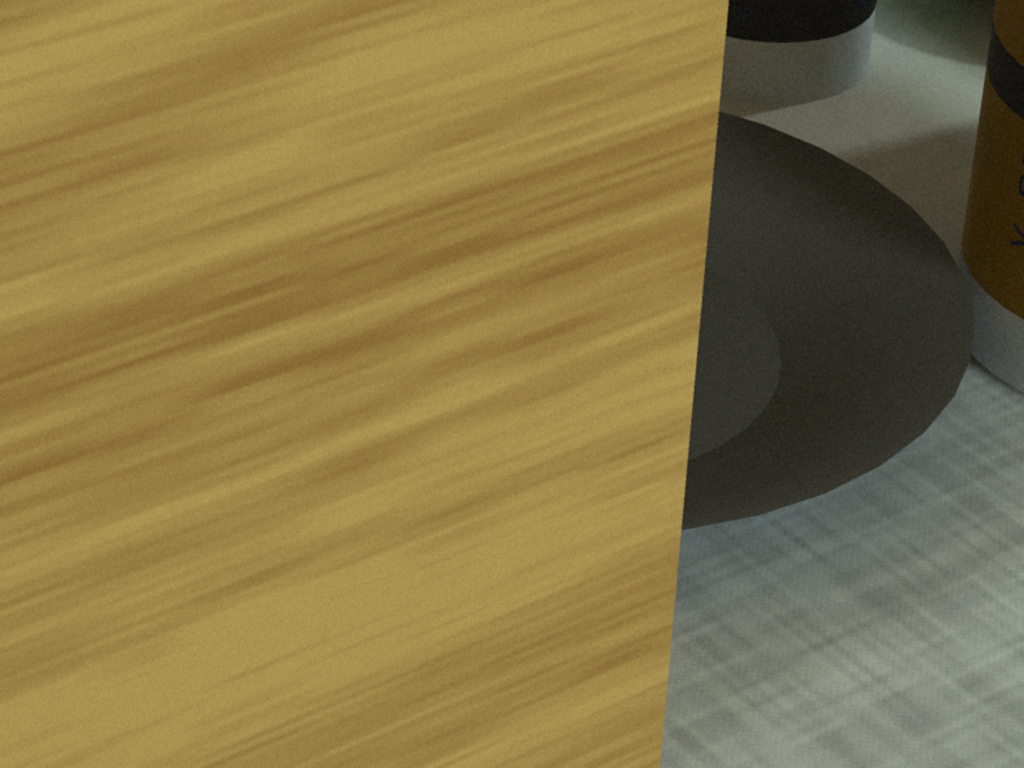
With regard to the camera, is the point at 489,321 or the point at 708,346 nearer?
the point at 489,321

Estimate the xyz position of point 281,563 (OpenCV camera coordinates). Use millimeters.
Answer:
(-25, 20, 351)

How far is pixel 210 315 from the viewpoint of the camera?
32.7 cm

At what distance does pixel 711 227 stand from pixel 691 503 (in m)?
0.10

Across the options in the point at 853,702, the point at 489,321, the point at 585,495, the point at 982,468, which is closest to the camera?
the point at 489,321

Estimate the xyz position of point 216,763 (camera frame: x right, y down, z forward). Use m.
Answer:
(-0.033, 0.043, 0.360)

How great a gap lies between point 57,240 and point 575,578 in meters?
0.10

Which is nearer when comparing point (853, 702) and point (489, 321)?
point (489, 321)

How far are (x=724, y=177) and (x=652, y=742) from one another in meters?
0.24

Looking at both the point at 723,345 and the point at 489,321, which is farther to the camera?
the point at 723,345

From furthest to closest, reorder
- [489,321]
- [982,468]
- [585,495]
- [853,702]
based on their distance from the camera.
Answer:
[982,468] > [853,702] > [585,495] > [489,321]

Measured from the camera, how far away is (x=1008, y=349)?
59.8 centimetres

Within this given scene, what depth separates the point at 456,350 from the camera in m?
0.35

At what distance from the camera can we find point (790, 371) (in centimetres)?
59.2

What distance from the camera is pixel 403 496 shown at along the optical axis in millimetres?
358

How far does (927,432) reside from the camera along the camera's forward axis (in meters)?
0.59

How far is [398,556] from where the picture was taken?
14.27 inches

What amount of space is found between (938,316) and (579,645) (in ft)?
0.71

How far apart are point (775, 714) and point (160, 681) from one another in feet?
0.62

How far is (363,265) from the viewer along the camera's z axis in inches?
13.28

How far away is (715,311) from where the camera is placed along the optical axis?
2.002 ft

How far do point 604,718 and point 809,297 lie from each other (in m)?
0.22

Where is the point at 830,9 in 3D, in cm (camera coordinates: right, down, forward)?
(6.8, -8.0, 67.9)
